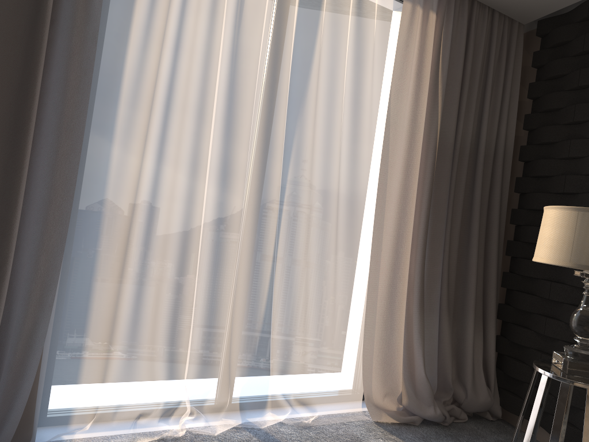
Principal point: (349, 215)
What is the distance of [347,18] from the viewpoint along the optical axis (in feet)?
8.52

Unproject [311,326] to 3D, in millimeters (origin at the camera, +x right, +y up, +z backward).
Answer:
(-204, -580, -2655)

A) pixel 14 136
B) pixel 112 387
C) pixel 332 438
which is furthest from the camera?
pixel 332 438

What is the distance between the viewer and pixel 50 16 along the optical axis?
1.93 m

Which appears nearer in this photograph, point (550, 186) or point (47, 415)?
point (47, 415)

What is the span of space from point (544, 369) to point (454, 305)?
3.78 feet

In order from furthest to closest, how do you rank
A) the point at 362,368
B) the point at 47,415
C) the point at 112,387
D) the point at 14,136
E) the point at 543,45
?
the point at 543,45 > the point at 362,368 > the point at 112,387 > the point at 47,415 > the point at 14,136

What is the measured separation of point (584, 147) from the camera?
8.98 feet

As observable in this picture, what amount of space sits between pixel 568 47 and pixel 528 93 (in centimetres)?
34

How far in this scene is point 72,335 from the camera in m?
2.03

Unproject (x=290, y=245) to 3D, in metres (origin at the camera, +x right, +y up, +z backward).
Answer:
(-0.30, -0.15, -2.55)

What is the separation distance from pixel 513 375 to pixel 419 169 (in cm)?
132

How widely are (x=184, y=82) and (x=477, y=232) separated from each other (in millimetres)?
1828

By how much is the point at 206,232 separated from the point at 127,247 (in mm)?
349

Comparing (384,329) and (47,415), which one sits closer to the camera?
(47,415)

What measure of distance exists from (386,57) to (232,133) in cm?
101

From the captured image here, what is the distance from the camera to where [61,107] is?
189 centimetres

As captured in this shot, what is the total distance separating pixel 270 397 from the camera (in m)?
2.47

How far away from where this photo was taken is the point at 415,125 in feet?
9.36

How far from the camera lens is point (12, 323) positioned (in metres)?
1.87

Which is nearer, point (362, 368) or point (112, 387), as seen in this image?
point (112, 387)

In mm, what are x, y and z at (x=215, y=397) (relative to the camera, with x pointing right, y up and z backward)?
(-620, -839, -2334)

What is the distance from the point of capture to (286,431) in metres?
2.49
